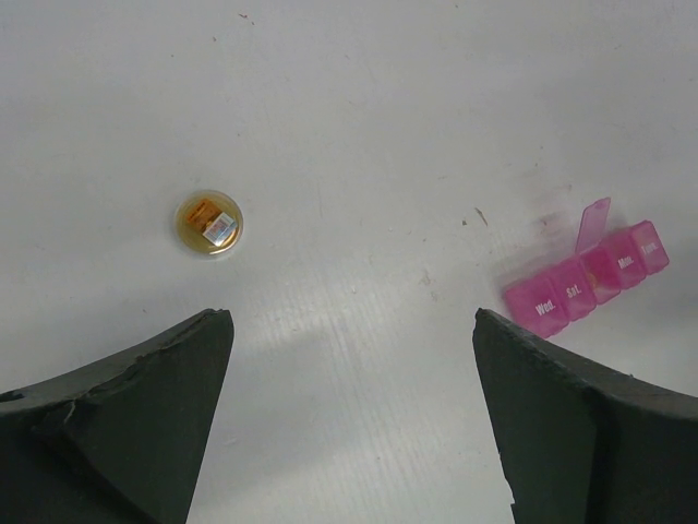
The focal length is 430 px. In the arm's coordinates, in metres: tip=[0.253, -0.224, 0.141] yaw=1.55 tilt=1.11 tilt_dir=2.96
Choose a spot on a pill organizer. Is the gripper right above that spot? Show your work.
Pill organizer: pixel (609, 264)
Going straight down, the gripper lands at: (289, 333)
Offset right in the image ≈ 0.229 m
Offset up in the image ≈ 0.055 m
Image right, in the arm's axes = (cos(yaw), sin(yaw)) = (cos(1.55), sin(1.55)) = (0.021, 1.000)
Image up, in the arm's axes = (-sin(yaw), cos(yaw)) = (-1.000, 0.021)
Move = offset right × image right + offset up × image up = 0.229 × (0.021, 1.000) + 0.055 × (-1.000, 0.021) = (-0.050, 0.230) m
New position = tip + move = (0.253, -0.224) + (-0.050, 0.230) = (0.203, 0.006) m
Distance to move = √((-0.050)² + 0.230²) = 0.235 m
Lined up (within 0.02 m)? 0.235 ≥ 0.02, so no
